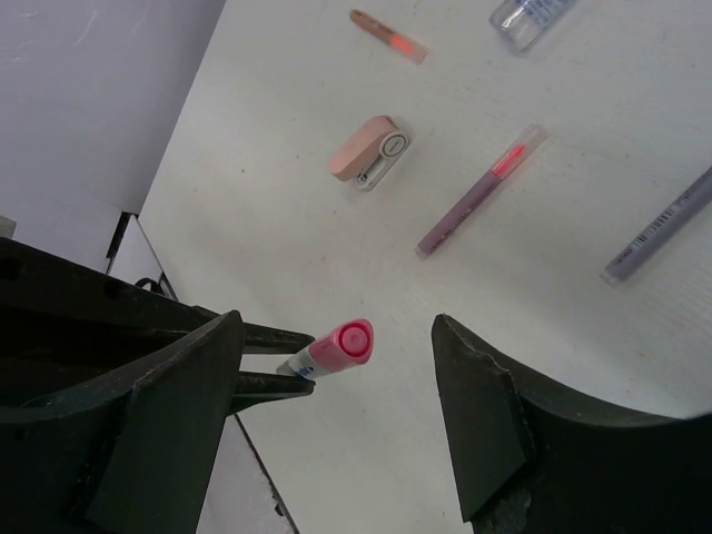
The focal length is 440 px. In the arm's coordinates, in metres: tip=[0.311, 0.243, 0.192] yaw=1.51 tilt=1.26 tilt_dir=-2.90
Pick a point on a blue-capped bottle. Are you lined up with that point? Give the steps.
Blue-capped bottle: at (520, 21)
Spot straight below the gripper: (531, 352)
Error right in the image ≈ 0.025 m (measured in the arm's xy plane; from this camera angle, the point appears left of the landing spot)
Error up in the image ≈ 0.214 m
Image right, in the arm's axes = (cos(yaw), sin(yaw)) = (cos(1.51), sin(1.51)) = (0.061, 0.998)
Image up, in the arm's axes = (-sin(yaw), cos(yaw)) = (-0.998, 0.061)
Move = error right · image right + error up · image up = 0.025 · (0.061, 0.998) + 0.214 · (-0.998, 0.061) = (-0.212, 0.038) m
New position = tip + move = (0.311, 0.243) + (-0.212, 0.038) = (0.099, 0.281) m
Length of the move = √((-0.212)² + 0.038²) = 0.215 m
Lined up (within 0.02 m)? 0.215 ≥ 0.02, so no
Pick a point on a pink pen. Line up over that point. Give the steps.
Pink pen: at (345, 347)
Spot straight below the gripper: (531, 352)
Error right in the image ≈ 0.020 m (measured in the arm's xy plane; from this camera angle, the point appears left of the landing spot)
Error up in the image ≈ -0.011 m
Image right, in the arm's axes = (cos(yaw), sin(yaw)) = (cos(1.51), sin(1.51)) = (0.061, 0.998)
Image up, in the arm's axes = (-sin(yaw), cos(yaw)) = (-0.998, 0.061)
Move = error right · image right + error up · image up = 0.020 · (0.061, 0.998) + (-0.011) · (-0.998, 0.061) = (0.012, 0.019) m
New position = tip + move = (0.311, 0.243) + (0.012, 0.019) = (0.323, 0.262) m
Length of the move = √(0.012² + 0.019²) = 0.022 m
Lined up before moving (within 0.02 m)? 0.022 ≥ 0.02, so no
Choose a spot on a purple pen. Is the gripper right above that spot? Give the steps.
Purple pen: at (532, 138)
Spot straight below the gripper: (531, 352)
Error right in the image ≈ 0.019 m
Error up in the image ≈ 0.138 m
Image right, in the arm's axes = (cos(yaw), sin(yaw)) = (cos(1.51), sin(1.51)) = (0.061, 0.998)
Image up, in the arm's axes = (-sin(yaw), cos(yaw)) = (-0.998, 0.061)
Move = error right · image right + error up · image up = 0.019 · (0.061, 0.998) + 0.138 · (-0.998, 0.061) = (-0.137, 0.027) m
New position = tip + move = (0.311, 0.243) + (-0.137, 0.027) = (0.174, 0.270) m
Length of the move = √((-0.137)² + 0.027²) = 0.140 m
Lined up (within 0.02 m)? 0.140 ≥ 0.02, so no
